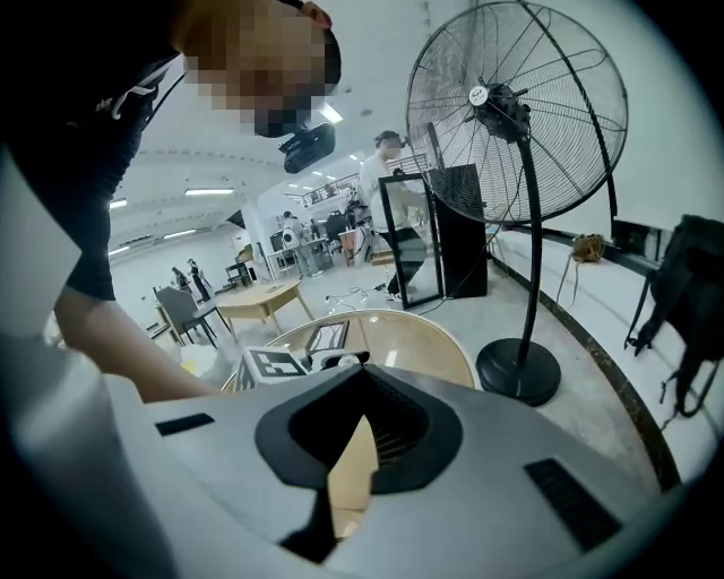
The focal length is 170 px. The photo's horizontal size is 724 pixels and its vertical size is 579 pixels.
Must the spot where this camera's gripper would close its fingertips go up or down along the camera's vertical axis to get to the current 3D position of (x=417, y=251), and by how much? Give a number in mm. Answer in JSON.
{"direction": "up", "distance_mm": 308}

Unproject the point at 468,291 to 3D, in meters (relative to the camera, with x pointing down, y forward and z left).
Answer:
(0.072, 1.359, -0.928)

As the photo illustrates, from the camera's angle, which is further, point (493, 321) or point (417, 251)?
point (417, 251)

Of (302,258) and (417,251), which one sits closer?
(417,251)

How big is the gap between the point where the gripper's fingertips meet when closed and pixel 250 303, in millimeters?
1307

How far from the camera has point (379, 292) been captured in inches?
79.47

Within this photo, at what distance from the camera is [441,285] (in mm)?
1426

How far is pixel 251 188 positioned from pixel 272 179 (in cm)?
65.7

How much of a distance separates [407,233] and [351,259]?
2.800m

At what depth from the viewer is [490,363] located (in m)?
0.648

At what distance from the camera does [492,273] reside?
169.7 centimetres

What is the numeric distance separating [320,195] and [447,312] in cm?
443.8

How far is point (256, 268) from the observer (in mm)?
4646

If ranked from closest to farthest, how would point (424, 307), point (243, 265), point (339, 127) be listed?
1. point (424, 307)
2. point (339, 127)
3. point (243, 265)

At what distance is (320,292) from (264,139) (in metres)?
3.141

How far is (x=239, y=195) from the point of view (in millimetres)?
3954

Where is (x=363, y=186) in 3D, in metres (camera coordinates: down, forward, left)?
(-0.865, 1.401, -0.005)

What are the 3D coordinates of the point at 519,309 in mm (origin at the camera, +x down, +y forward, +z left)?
(198, 1010, -1178)

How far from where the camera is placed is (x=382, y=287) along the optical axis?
2.118 m

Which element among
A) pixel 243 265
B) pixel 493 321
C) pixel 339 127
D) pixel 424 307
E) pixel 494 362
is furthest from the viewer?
pixel 243 265

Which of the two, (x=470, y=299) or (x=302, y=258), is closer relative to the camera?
(x=470, y=299)

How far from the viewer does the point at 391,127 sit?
305.0cm

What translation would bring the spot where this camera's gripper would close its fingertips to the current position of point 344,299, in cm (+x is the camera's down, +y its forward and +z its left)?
(14.4, 196.0, 22.1)

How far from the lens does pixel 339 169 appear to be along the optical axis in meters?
3.967

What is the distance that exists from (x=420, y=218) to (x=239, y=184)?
474.5cm

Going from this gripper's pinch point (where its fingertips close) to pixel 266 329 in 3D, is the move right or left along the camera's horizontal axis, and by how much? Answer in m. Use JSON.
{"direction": "left", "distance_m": 1.137}

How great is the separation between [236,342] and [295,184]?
14.218 ft
